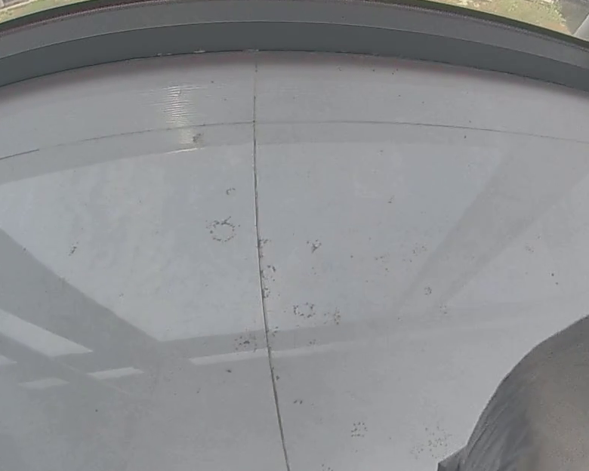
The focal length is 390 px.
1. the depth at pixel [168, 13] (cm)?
Roughly 55.7 centimetres.
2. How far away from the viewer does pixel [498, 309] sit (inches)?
16.3 inches from the camera.
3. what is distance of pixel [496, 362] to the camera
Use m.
0.384 metres or so.
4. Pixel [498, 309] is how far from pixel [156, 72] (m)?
It's about 0.563 metres.
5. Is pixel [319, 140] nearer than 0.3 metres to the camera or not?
No.
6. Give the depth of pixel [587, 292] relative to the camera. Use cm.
Estimated at 42.4 centimetres.
